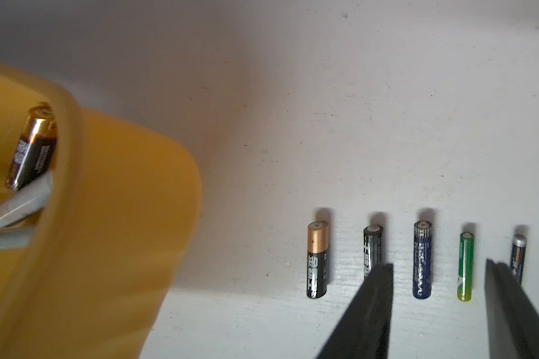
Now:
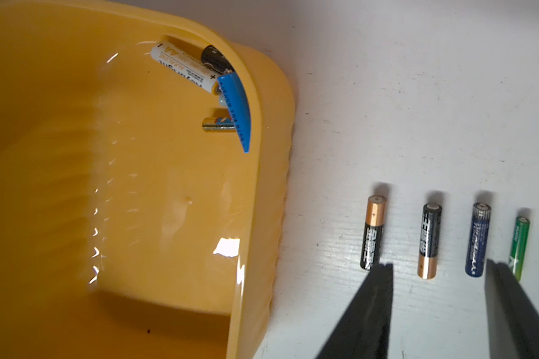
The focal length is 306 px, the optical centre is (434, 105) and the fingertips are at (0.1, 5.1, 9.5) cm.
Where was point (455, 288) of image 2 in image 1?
[407, 311]
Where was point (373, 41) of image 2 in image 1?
[302, 67]
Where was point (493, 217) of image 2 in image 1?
[438, 234]
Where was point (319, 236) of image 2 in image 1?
[268, 266]
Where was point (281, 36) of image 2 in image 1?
[217, 73]
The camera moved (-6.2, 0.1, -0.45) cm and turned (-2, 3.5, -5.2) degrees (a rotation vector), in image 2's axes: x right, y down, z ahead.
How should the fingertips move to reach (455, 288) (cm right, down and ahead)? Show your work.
In image 1: (407, 311)
Lens distortion: small
Without the rotation = (407, 311) rotated by (2, -3.5, 5.2) degrees = (371, 294)
Parallax in x = 371 − 455 = -84 px
Pixels from centre = 371 − 434 = -63 px
Depth = (focal length × move right − pixels from centre × move ahead) ÷ parallax = (306 × (-6.2) − (-63) × (-0.45)) ÷ (-84) = (-1897.2 − 28.35) ÷ (-84) = -1925.55 ÷ (-84) = 22.9 cm
Right of the camera ≈ 1.6 cm
Down from the camera ≈ 12.8 cm
Offset = (right, down, depth) − fingertips = (1.6, 12.8, 22.9) − (0.1, 5.1, 9.5) = (1.5, 7.7, 13.4) cm
Between the fingers? no
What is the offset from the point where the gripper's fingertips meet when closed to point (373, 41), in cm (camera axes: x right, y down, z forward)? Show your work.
In image 1: (302, 67)
Lens distortion: small
Without the rotation = (302, 67) rotated by (2, -3.5, 5.2) degrees = (283, 42)
Parallax in x = 283 − 373 = -90 px
Pixels from centre = 283 − 434 = -151 px
Depth = (focal length × move right − pixels from centre × move ahead) ÷ parallax = (306 × (-6.2) − (-151) × (-0.45)) ÷ (-90) = (-1897.2 − 67.95) ÷ (-90) = -1965.15 ÷ (-90) = 21.8 cm
Right of the camera ≈ -4.3 cm
Down from the camera ≈ -4.3 cm
Offset = (right, down, depth) − fingertips = (-4.3, -4.3, 21.8) − (0.1, 5.1, 9.5) = (-4.4, -9.4, 12.3) cm
Between the fingers? no
